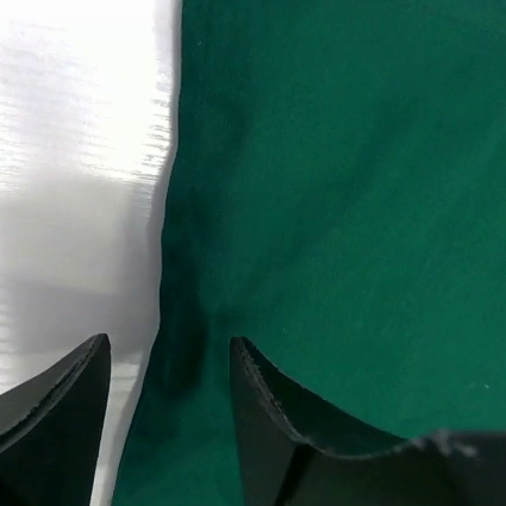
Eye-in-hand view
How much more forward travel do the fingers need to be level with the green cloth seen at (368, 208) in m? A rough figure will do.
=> 0.04
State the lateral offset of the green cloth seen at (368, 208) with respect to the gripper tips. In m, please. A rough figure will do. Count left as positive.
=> -0.07
